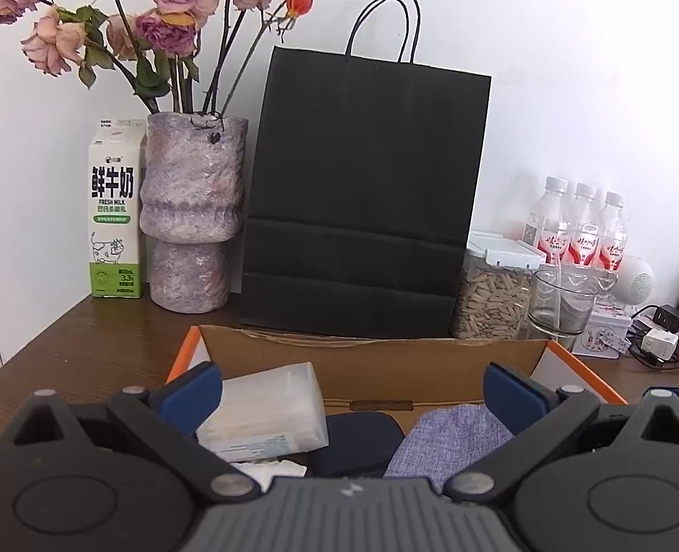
Need depth of the point at (371, 136) from the camera. Give it in centimeters. Return JSON.
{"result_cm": 43.7}
what is distance of the point at (421, 227) to the camera
Give it in centimeters. Return JSON.
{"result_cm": 46.0}
Where along the depth axis is the point at (496, 248), counting from the camera? Give it in centimeters. Return JSON.
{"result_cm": 47.9}
Which of the point at (588, 136) or the point at (305, 343) is the shorter distance from the camera? Return JSON.
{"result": "point at (305, 343)"}
